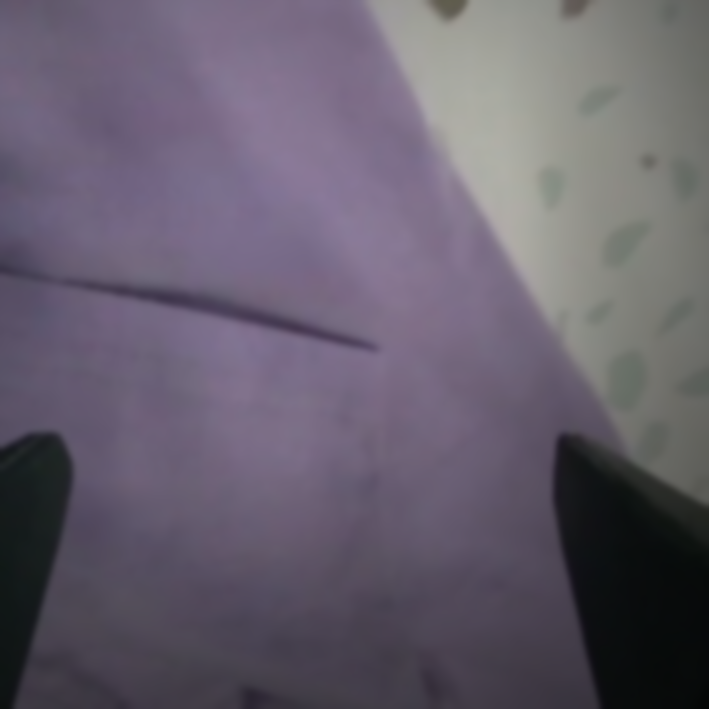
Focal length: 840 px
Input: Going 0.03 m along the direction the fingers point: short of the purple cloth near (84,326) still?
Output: yes
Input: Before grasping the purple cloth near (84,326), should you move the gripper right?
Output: no
